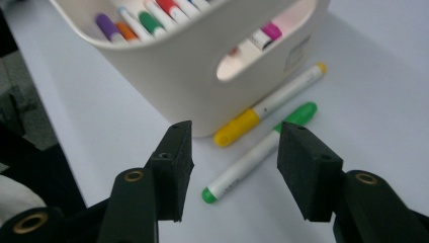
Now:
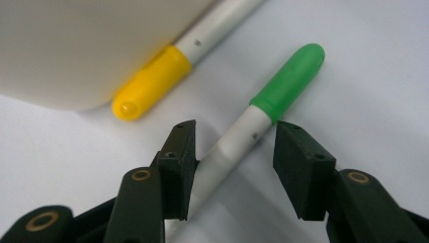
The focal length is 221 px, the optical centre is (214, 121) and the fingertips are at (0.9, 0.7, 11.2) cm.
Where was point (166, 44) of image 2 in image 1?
[247, 107]
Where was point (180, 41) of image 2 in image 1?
[255, 106]
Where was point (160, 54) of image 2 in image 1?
[243, 112]
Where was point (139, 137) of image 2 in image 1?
[224, 156]
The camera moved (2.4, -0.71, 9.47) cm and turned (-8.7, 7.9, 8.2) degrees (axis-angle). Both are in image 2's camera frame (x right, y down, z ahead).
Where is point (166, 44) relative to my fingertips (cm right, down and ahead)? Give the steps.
In image 1: (247, 107)
Lens distortion: small
Corrected for the turn = (247, 107) rotated by (8.7, -7.9, -8.2) degrees = (212, 71)
Parallax in x = 212 − 166 = 46 px
Pixels from centre = 212 − 214 = -2 px
Depth = (focal length × move right − pixels from centre × move ahead) ÷ parallax = (221 × 2.4 − (-2) × 9.47) ÷ 46 = (530.4 − (-18.94)) ÷ 46 = 549.34 ÷ 46 = 11.9 cm
Right of the camera = (x − centre x) × depth ÷ focal length = (166 − 214) × 11.9 ÷ 221 = -2.6 cm
Down from the camera = (y − centre y) × depth ÷ focal length = (44 − 121) × 11.9 ÷ 221 = -4.1 cm
From the fingertips = (right, down, depth) − fingertips = (-2.6, -4.1, 11.9) − (0.9, 0.7, 11.2) = (-3.5, -4.8, 0.7) cm
Would the fingertips close on that exact spot? no
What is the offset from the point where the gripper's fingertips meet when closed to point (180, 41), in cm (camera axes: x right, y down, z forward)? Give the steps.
In image 1: (255, 106)
Lens distortion: small
Corrected for the turn = (255, 106) rotated by (8.7, -7.9, -8.2) degrees = (220, 69)
Parallax in x = 220 − 180 = 40 px
Pixels from centre = 220 − 214 = 6 px
Depth = (focal length × move right − pixels from centre × move ahead) ÷ parallax = (221 × 2.4 − 6 × 9.47) ÷ 40 = (530.4 − 56.82) ÷ 40 = 473.58 ÷ 40 = 11.8 cm
Right of the camera = (x − centre x) × depth ÷ focal length = (180 − 214) × 11.8 ÷ 221 = -1.8 cm
Down from the camera = (y − centre y) × depth ÷ focal length = (41 − 121) × 11.8 ÷ 221 = -4.3 cm
From the fingertips = (right, down, depth) − fingertips = (-1.8, -4.3, 11.8) − (0.9, 0.7, 11.2) = (-2.7, -5.0, 0.6) cm
Would the fingertips close on that exact spot? no
